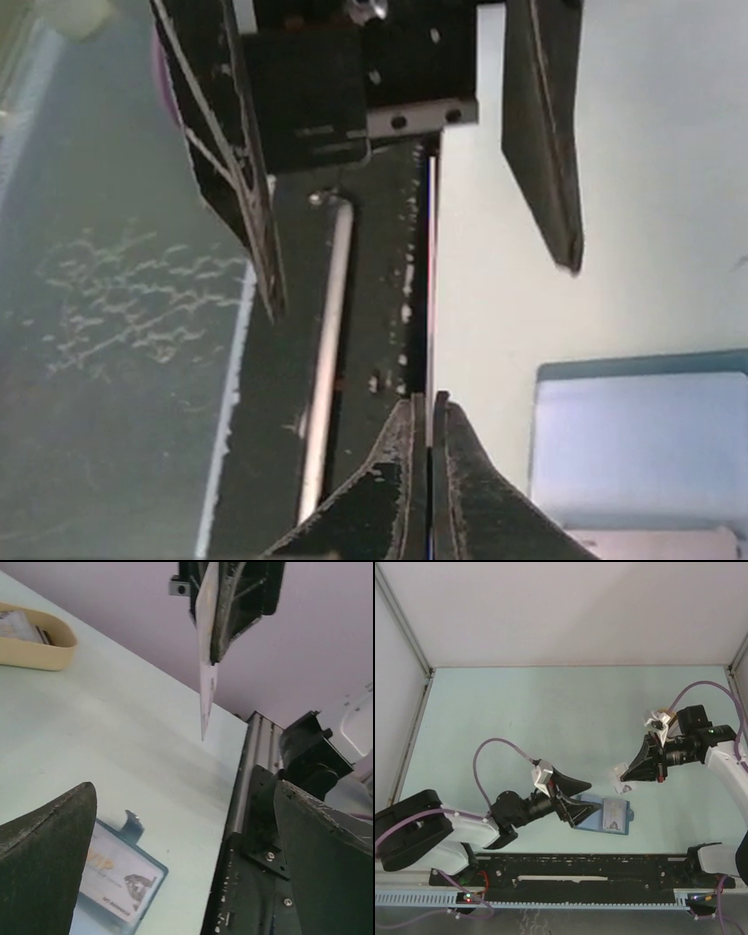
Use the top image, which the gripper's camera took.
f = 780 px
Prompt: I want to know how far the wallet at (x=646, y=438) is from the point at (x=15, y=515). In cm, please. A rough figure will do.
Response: 43 cm

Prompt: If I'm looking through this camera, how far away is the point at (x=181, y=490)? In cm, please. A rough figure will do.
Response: 47 cm

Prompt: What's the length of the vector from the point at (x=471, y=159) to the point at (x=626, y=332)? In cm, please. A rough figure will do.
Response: 17 cm

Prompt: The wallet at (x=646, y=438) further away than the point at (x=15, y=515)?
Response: no

